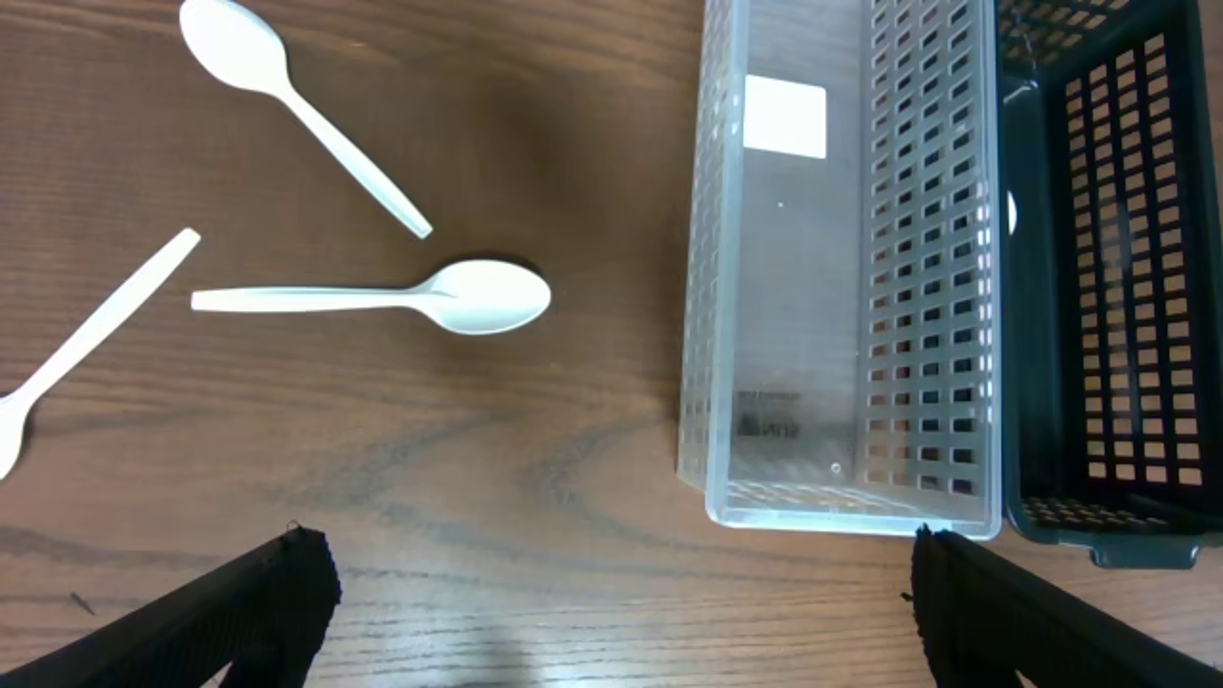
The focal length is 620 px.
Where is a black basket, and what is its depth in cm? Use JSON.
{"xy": [1111, 249], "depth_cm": 34.9}
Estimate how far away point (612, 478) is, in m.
0.317
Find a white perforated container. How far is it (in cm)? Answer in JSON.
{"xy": [837, 413], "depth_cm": 34.5}
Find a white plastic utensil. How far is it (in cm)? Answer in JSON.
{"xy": [482, 297], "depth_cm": 30.9}
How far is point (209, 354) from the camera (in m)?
0.288
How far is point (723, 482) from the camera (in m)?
0.238
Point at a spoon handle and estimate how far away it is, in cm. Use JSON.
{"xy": [354, 161], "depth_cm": 31.1}
